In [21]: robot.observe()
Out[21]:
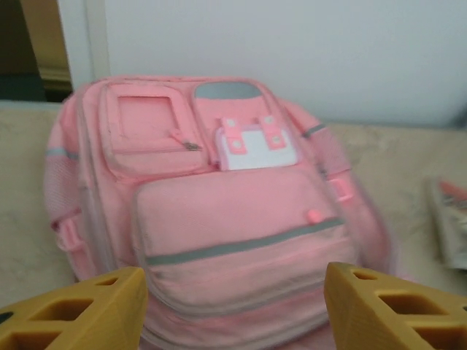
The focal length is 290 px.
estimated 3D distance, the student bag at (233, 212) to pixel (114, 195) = 0.120 m
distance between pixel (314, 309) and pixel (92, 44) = 0.488 m
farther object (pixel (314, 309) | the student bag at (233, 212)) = the student bag at (233, 212)
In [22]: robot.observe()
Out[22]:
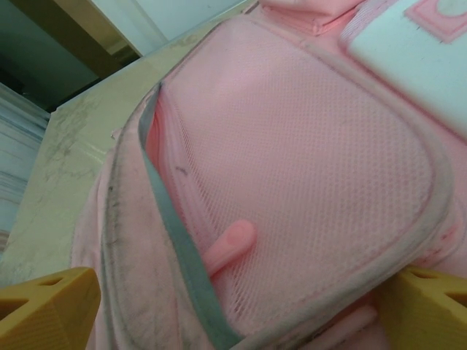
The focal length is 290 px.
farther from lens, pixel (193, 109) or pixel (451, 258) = pixel (193, 109)
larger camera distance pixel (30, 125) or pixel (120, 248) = pixel (30, 125)
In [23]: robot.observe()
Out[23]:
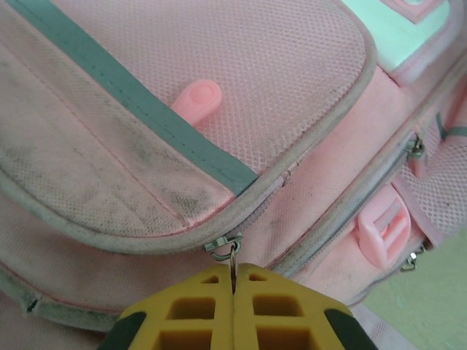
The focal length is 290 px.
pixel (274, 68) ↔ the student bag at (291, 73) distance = 0.007 m
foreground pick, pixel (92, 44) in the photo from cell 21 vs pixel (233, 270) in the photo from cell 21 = pixel (233, 270) in the photo from cell 21
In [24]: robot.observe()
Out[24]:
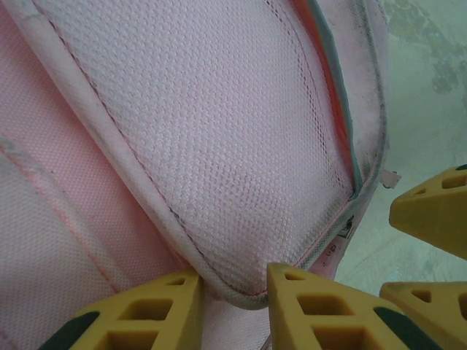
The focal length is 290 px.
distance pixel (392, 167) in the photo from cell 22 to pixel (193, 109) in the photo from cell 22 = 0.122 m
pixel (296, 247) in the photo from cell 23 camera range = 0.112 m
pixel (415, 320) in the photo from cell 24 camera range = 0.084 m
